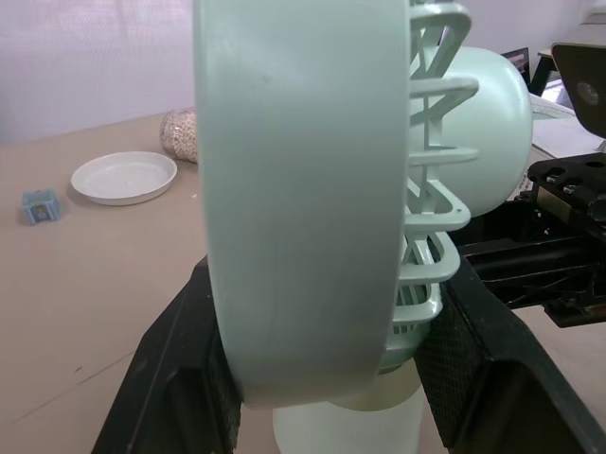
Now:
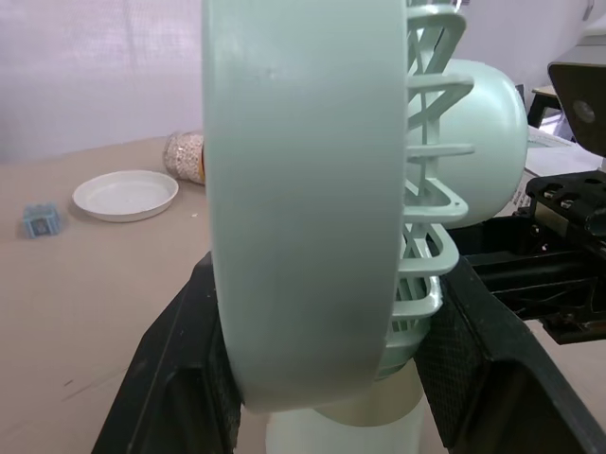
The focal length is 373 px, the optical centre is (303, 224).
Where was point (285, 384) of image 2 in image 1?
on the gripper
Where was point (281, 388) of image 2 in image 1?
on the gripper
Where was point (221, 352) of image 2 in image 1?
on the gripper
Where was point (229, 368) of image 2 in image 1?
on the gripper
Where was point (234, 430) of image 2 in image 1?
on the gripper
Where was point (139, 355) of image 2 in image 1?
on the gripper
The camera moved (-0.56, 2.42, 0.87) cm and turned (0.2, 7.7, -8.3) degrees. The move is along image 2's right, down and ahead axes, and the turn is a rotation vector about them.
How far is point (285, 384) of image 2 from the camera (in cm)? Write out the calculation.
In image 1: it moves with the camera, so can't triangulate
Estimated depth: about 6.3 cm
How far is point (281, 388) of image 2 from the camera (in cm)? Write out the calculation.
In image 1: it moves with the camera, so can't triangulate
Estimated depth: about 6.4 cm
